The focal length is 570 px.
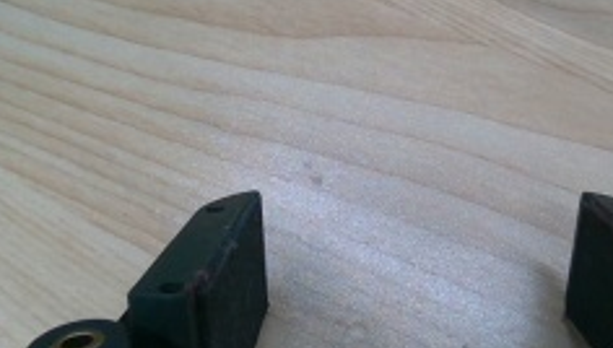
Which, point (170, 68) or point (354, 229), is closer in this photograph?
point (354, 229)

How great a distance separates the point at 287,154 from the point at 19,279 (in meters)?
0.06

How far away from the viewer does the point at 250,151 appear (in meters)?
0.13

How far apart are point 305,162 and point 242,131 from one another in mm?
18

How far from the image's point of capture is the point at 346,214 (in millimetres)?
123

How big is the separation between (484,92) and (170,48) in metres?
0.08

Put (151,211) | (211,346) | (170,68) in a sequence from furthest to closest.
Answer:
(170,68), (151,211), (211,346)

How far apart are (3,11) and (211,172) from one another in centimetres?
8.2

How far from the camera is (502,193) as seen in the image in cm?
12.1

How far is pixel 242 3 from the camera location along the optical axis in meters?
0.16

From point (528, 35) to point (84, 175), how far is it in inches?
4.52

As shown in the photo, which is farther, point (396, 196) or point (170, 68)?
point (170, 68)

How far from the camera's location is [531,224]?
0.382ft

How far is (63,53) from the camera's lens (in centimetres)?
15.7

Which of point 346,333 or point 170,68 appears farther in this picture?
point 170,68

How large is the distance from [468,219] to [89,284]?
81mm

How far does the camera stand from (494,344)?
0.10 metres

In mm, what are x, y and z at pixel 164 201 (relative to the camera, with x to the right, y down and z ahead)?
(-31, 6, 130)

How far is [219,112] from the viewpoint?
0.14 meters

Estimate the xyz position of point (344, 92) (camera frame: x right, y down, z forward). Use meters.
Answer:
(0.010, -0.020, 0.141)

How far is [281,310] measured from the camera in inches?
4.43

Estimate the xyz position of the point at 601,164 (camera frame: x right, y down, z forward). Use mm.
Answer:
(67, -2, 122)

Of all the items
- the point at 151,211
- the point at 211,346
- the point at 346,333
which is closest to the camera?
the point at 211,346
